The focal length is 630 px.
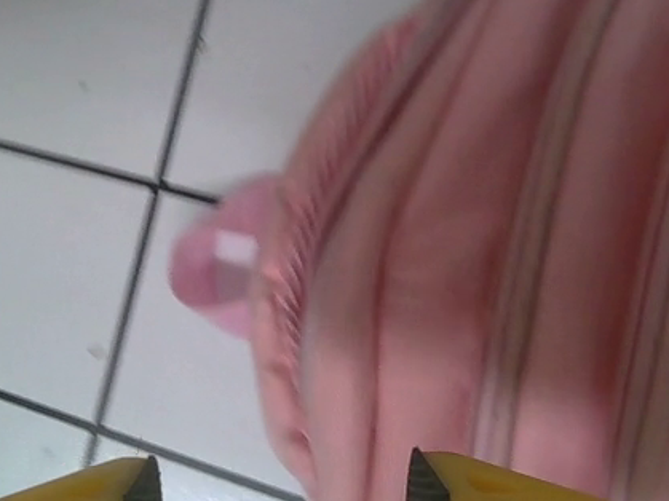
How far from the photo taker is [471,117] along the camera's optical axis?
0.509ft

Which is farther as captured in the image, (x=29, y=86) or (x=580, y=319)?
(x=29, y=86)

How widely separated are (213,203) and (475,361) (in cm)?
13.1

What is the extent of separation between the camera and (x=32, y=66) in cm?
24.7

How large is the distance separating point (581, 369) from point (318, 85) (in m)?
0.14

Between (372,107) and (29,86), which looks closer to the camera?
(372,107)

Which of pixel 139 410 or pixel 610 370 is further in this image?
pixel 139 410

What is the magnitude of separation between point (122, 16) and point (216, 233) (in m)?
0.10

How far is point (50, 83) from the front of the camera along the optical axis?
0.25m

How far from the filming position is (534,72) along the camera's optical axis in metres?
0.15

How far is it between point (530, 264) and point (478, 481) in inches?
2.61

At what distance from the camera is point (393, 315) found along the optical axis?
14.8cm

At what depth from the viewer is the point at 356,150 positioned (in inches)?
6.69

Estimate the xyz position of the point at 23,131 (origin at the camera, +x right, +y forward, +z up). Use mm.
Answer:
(-128, 247, 49)

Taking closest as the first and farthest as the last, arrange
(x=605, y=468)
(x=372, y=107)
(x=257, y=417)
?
(x=605, y=468)
(x=372, y=107)
(x=257, y=417)

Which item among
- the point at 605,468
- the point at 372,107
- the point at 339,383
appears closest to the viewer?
the point at 605,468

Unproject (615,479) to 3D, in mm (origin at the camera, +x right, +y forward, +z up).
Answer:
(54, 128, -45)

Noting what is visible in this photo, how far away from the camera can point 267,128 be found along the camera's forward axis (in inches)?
9.31

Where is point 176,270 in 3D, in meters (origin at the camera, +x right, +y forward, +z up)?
(-0.058, 0.226, -0.007)

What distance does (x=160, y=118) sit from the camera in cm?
24.1

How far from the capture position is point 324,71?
0.23m

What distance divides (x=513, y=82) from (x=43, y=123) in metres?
0.18

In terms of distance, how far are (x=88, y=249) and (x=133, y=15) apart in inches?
3.73
